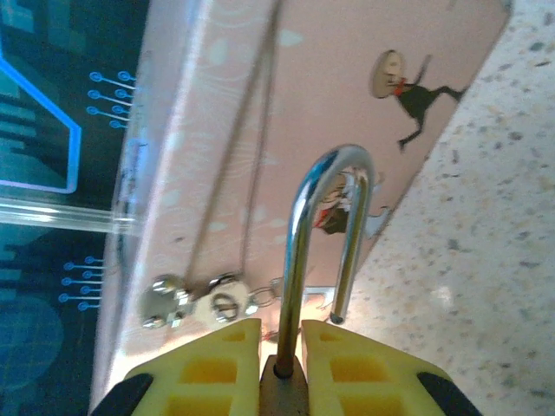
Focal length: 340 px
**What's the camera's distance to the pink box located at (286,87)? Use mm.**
83 mm

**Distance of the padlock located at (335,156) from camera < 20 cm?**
Yes

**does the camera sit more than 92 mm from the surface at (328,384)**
No

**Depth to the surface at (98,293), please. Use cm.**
76.5 cm

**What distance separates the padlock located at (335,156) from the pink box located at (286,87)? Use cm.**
2.4 cm

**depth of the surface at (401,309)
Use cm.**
11.8 cm

